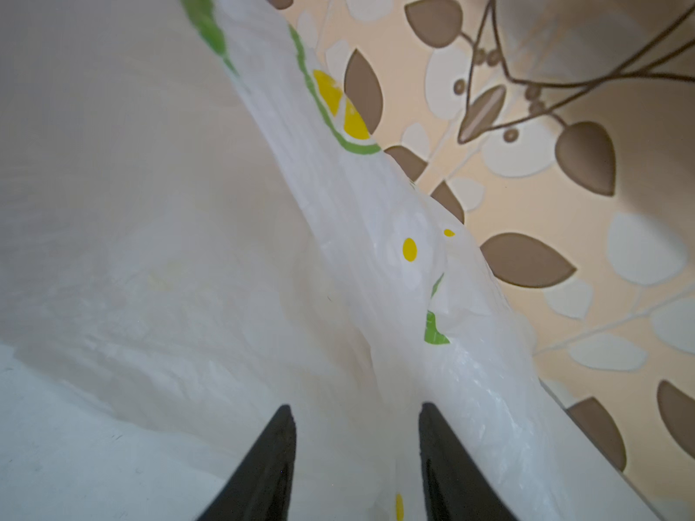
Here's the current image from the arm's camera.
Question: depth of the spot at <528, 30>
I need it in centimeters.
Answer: 31.0cm

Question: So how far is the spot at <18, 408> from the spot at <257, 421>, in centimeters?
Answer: 12.7cm

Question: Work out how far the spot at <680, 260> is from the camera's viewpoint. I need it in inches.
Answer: 11.5in

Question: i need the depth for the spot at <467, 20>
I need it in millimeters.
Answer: 342mm

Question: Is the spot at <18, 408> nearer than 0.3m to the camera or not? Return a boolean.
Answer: true

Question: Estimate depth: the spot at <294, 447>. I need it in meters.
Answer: 0.097m

